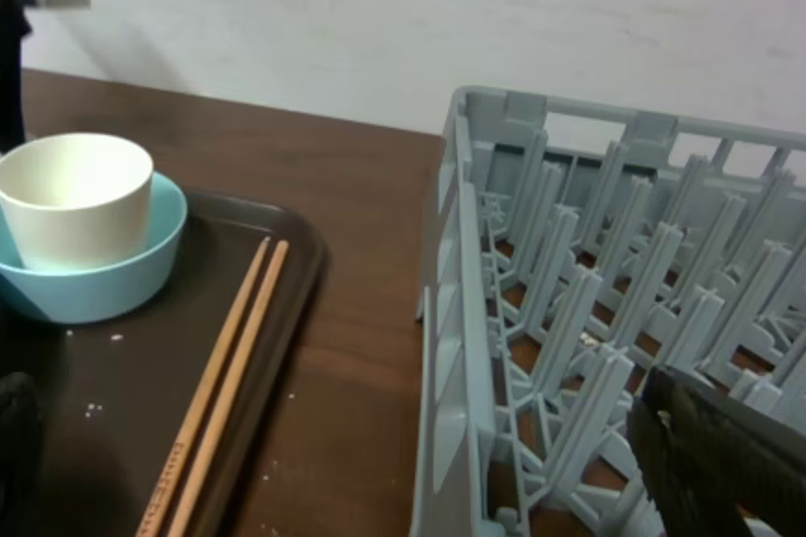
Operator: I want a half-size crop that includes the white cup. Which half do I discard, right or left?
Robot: right
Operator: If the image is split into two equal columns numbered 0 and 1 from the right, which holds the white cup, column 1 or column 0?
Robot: column 1
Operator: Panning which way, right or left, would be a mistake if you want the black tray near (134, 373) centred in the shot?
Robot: right
